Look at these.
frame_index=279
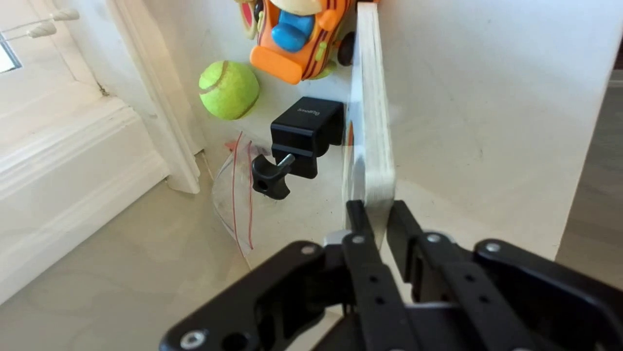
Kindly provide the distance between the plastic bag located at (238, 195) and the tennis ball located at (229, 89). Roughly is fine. Roughly 5 in in a straight line.
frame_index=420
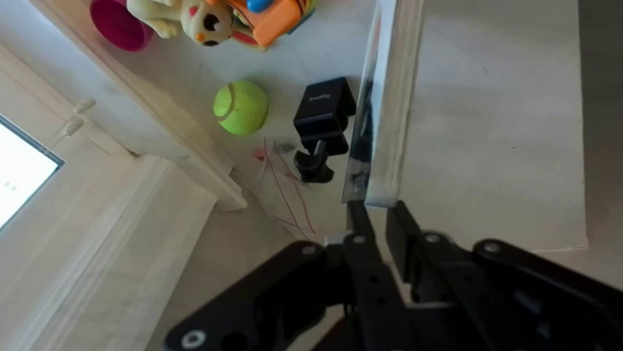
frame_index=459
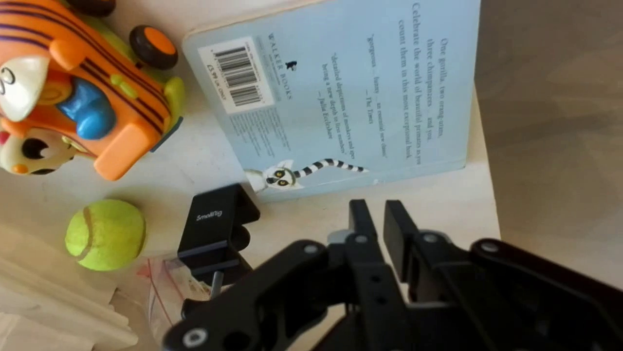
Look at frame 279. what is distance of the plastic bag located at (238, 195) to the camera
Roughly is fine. 16 in, roughly.
